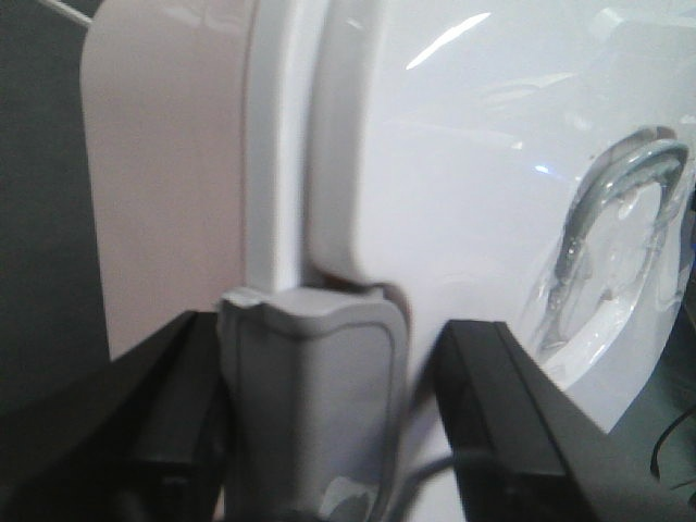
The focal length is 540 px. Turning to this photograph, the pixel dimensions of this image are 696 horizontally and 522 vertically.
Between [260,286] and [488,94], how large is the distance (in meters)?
0.055

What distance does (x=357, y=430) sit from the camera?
9.5cm

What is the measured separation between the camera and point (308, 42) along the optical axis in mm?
80

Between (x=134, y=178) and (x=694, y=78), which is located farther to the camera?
(x=694, y=78)

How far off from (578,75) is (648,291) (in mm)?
187

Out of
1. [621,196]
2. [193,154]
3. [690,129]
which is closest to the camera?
[193,154]

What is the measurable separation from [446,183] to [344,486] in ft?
0.193

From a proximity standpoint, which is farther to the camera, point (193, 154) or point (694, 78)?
point (694, 78)

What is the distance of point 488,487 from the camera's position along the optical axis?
76 mm

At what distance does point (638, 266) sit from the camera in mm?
230

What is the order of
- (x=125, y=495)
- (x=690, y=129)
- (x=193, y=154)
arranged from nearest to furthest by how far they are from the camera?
(x=125, y=495), (x=193, y=154), (x=690, y=129)

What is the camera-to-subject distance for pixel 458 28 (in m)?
0.089

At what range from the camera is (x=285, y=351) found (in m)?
0.082

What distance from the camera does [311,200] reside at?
0.286 feet

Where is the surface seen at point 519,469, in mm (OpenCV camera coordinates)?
(23, 29, 68)

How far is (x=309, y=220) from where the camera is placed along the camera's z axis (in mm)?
88

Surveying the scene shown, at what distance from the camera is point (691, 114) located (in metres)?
0.199

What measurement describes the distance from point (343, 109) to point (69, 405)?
0.057 m

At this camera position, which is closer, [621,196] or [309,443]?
[309,443]

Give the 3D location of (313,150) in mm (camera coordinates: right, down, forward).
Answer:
(-4, -14, 85)

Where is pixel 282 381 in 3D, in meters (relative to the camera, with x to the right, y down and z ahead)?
(-0.008, 0.023, 0.084)
